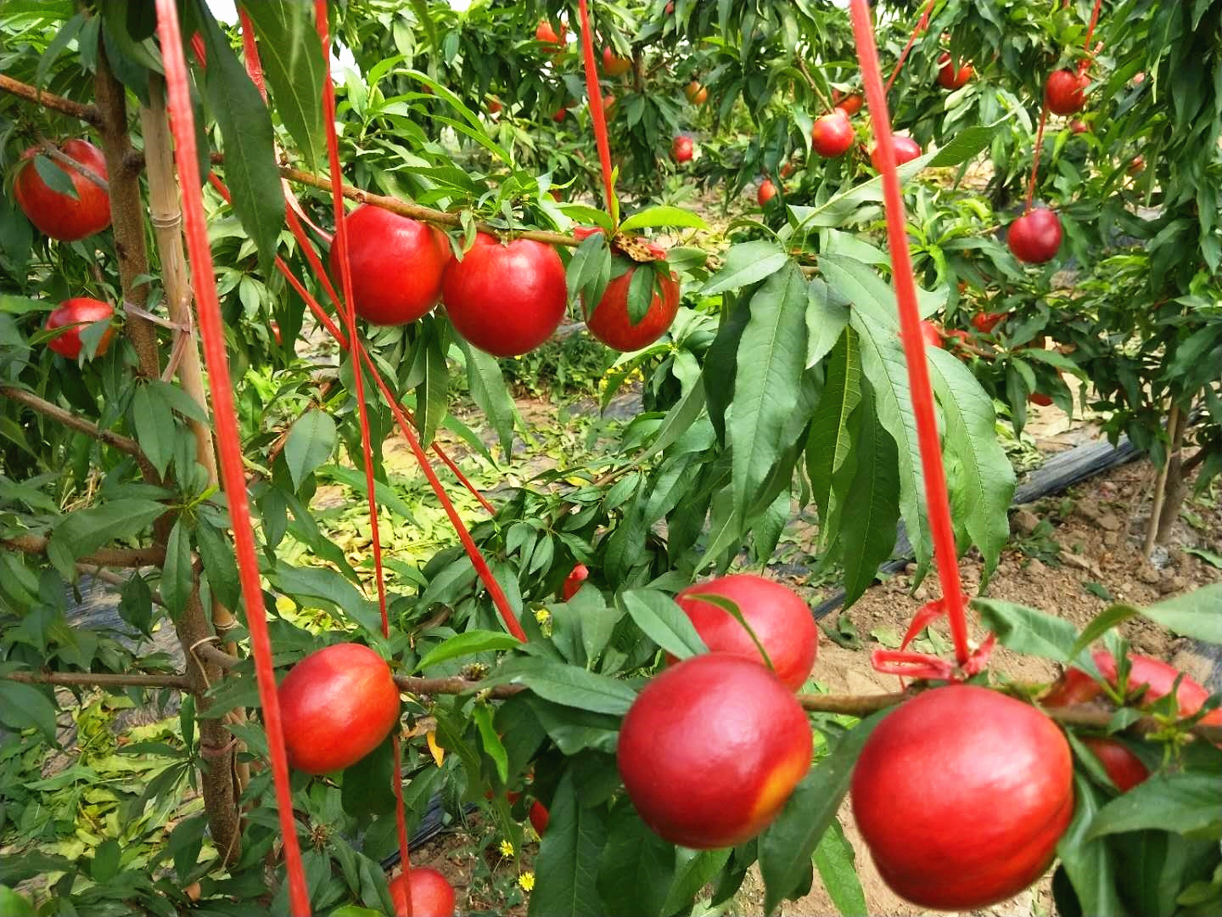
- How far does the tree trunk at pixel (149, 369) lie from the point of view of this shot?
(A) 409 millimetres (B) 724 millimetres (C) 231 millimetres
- B
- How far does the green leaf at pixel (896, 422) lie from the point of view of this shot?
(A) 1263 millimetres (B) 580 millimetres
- B
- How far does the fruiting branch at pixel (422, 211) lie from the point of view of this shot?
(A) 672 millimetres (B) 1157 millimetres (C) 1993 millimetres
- A
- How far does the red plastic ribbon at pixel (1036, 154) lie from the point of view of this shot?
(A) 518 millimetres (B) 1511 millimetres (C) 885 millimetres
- B
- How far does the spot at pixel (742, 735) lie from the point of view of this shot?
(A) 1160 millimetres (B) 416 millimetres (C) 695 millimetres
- B
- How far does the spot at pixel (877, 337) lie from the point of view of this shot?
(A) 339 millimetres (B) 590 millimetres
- B
